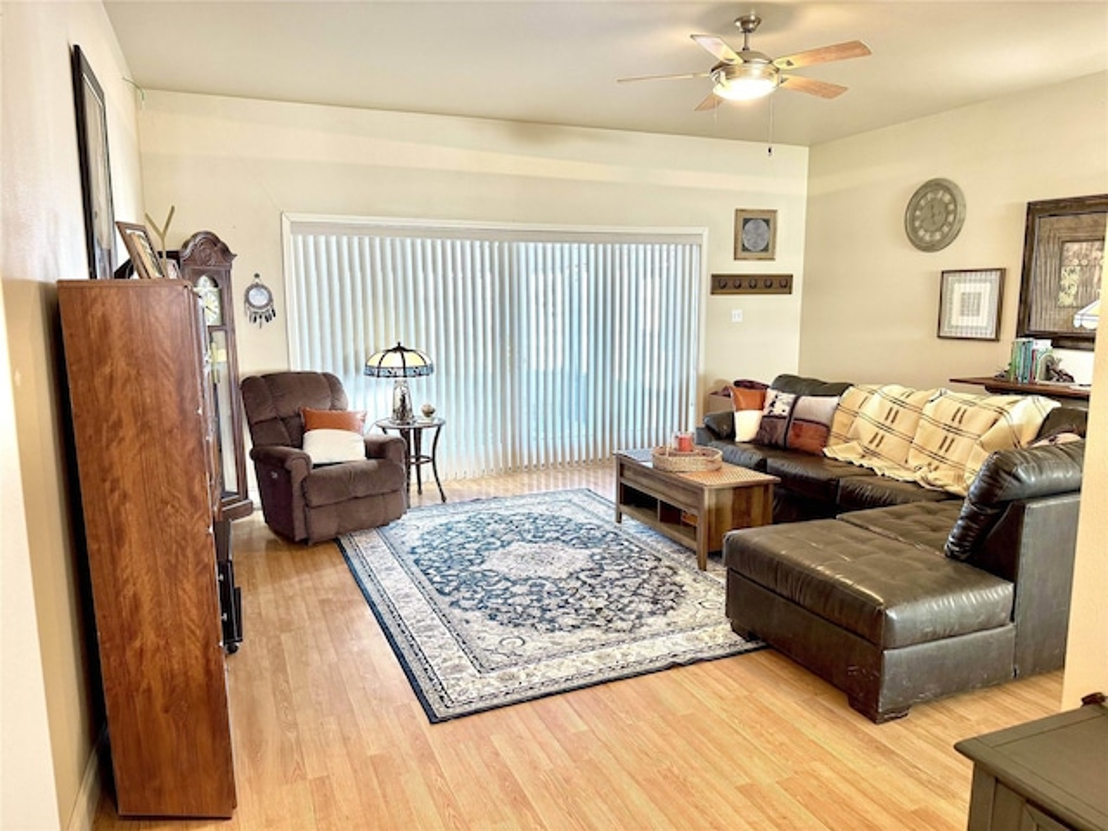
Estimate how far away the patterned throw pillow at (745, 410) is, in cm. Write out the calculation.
Edge pixels: (748, 386), (742, 443)
True size ≈ 40.3 cm
Apparent size = sqrt((748 - 742)^2 + (443 - 386)^2) = 57 px
Focal length ≈ 760 px
Distance from the camera = focal length * true size / apparent size = 760 * 40.3 / 57 = 537.3 cm
